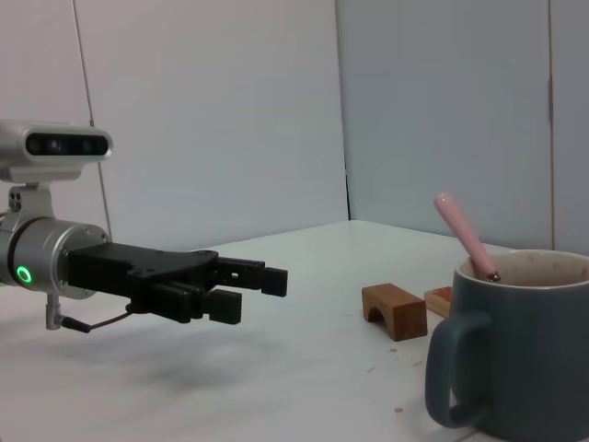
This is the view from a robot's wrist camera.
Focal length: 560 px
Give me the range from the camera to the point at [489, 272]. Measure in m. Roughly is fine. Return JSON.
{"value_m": 0.35}
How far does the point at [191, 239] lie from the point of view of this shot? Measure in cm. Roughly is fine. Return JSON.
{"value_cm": 86}
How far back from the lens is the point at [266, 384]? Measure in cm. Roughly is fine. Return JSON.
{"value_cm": 40}
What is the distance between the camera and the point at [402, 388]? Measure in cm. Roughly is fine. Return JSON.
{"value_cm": 37}
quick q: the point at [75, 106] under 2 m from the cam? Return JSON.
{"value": true}
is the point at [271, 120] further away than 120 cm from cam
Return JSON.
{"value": false}
